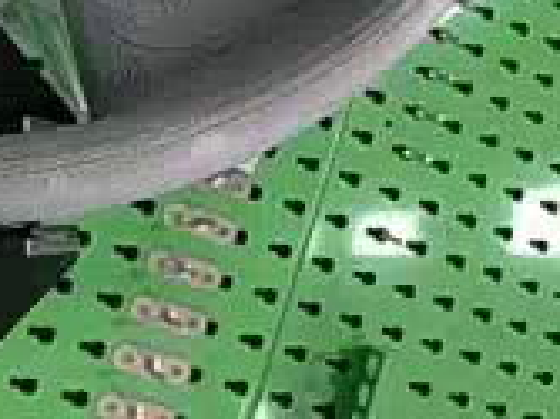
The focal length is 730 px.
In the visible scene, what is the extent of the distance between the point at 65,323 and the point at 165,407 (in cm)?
13.1

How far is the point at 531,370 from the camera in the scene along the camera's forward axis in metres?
0.840

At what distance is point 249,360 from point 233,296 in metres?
0.070

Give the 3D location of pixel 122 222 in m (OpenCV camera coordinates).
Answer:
(-0.159, 0.013, 0.768)

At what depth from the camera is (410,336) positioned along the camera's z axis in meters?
0.815

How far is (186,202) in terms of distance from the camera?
780 mm

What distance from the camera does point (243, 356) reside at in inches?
30.73

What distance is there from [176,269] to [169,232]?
1.53 inches

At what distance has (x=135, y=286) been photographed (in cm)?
76.5

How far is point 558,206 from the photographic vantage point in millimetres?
861

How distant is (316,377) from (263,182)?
0.219m

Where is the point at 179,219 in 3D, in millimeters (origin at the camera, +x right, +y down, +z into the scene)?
(-103, 10, 776)

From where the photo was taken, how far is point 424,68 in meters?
0.839

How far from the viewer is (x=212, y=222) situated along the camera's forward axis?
0.782m

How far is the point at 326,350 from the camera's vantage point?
798 millimetres

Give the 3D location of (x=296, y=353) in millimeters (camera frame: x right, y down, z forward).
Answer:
(20, 157, 800)

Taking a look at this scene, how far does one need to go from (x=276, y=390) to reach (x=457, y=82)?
41.2 centimetres

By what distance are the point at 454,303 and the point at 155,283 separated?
334 millimetres
